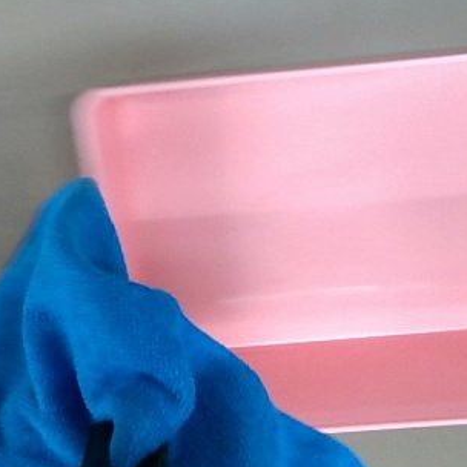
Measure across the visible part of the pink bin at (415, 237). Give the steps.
True size: about 24.7 cm
Opposite edges: (363, 64), (398, 425)
Size in pixels = sqrt((398 - 363)^2 + (425 - 64)^2) = 363 px
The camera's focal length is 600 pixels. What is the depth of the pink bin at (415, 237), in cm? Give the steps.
Depth = focal length * true size / size in pixels = 600 * 24.7 / 363 = 40.8 cm
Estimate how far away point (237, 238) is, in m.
0.45
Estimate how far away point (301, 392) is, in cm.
43.6
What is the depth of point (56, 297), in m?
0.16
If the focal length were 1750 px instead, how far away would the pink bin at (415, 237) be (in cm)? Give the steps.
Depth = focal length * true size / size in pixels = 1750 * 24.7 / 363 = 119.1 cm
